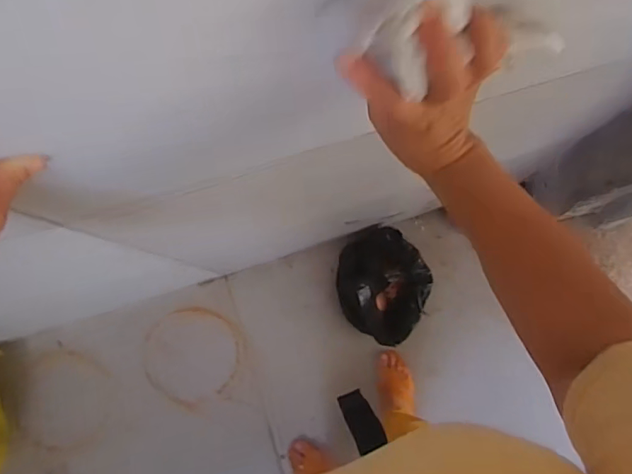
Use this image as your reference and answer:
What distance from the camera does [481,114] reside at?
46.55 inches

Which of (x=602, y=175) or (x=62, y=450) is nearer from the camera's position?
(x=602, y=175)

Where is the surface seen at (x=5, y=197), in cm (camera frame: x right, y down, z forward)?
(-20.2, -2.6, 36.5)

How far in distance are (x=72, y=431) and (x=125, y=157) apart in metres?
1.003

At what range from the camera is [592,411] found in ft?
0.998

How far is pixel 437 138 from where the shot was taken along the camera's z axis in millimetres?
366

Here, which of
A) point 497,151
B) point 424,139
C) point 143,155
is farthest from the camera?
point 497,151

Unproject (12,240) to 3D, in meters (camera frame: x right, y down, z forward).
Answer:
(-0.678, 0.011, 1.246)

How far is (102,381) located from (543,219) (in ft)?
4.011

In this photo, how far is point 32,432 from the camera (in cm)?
128.9

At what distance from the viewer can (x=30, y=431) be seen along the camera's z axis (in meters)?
1.289

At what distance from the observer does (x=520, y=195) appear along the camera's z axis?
37.3 centimetres

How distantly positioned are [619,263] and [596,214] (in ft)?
0.480

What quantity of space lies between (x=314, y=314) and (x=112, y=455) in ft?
1.924

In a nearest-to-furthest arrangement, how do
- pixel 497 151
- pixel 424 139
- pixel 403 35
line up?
pixel 403 35 → pixel 424 139 → pixel 497 151

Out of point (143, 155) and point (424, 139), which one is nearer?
point (424, 139)

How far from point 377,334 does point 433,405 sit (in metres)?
0.230

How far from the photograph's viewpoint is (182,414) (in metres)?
1.281

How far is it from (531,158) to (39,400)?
1.302 metres

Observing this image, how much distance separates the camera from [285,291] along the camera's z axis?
131.1 centimetres

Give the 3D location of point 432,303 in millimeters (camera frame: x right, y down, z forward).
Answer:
(297, 167, 1275)

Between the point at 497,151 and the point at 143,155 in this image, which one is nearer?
the point at 143,155

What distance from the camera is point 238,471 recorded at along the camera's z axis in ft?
4.098
